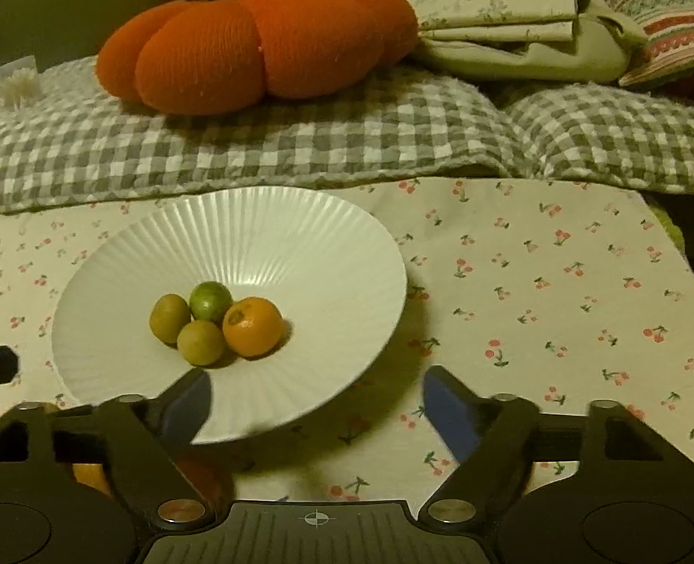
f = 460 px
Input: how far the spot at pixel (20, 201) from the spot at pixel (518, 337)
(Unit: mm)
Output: 493 mm
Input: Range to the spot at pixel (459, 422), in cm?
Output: 10.2 cm
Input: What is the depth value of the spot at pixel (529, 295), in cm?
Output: 28.6 cm
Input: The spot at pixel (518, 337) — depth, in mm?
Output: 260 mm
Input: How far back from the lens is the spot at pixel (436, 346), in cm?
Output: 26.1 cm
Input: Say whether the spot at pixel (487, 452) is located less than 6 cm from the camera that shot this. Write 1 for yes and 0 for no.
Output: 0
